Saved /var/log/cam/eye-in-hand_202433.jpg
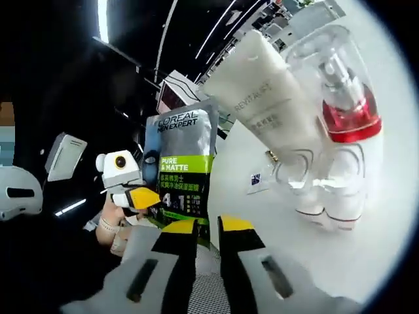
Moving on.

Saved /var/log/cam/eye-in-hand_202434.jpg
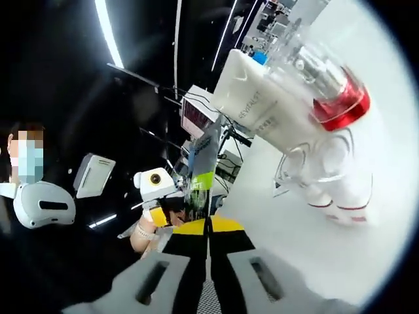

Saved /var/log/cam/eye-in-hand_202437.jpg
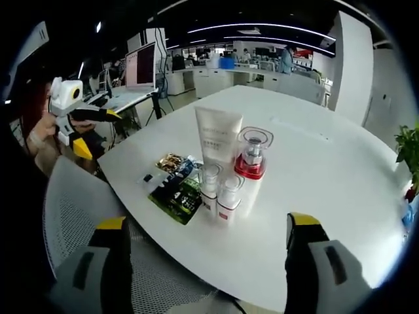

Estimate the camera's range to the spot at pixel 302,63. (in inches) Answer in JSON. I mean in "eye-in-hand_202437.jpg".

{"value_in": 107.1}

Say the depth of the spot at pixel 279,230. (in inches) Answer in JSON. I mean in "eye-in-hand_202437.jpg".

{"value_in": 7.9}

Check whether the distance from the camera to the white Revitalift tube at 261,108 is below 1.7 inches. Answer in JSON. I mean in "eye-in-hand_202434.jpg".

{"value": false}

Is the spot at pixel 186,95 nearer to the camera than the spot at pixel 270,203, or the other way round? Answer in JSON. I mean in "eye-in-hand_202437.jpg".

{"value": "spot at pixel 270,203"}

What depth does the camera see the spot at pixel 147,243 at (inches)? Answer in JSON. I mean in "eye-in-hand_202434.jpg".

{"value_in": 11.8}

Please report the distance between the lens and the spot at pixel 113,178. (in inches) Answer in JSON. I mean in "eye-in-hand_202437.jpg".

{"value_in": 12.8}

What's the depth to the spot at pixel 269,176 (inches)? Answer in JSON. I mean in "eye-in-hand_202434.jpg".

{"value_in": 12.2}

